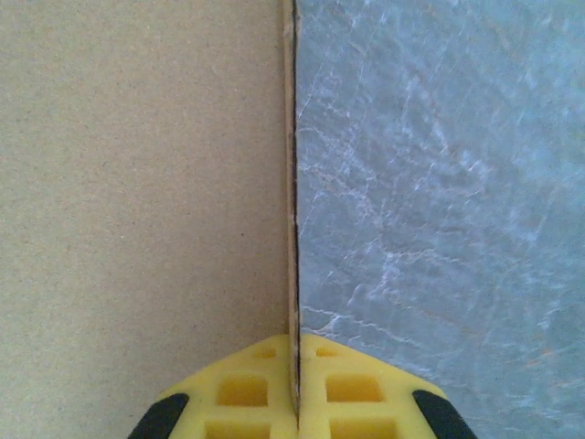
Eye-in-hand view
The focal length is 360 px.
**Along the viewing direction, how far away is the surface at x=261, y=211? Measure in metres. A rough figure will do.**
0.16 metres

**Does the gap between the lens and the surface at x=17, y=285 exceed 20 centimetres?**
no

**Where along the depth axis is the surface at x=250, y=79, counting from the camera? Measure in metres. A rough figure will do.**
0.16 metres

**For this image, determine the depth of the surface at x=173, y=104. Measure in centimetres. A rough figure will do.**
15 centimetres

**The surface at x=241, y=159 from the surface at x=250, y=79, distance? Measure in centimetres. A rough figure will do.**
4 centimetres

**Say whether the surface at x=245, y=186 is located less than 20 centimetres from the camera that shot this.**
yes

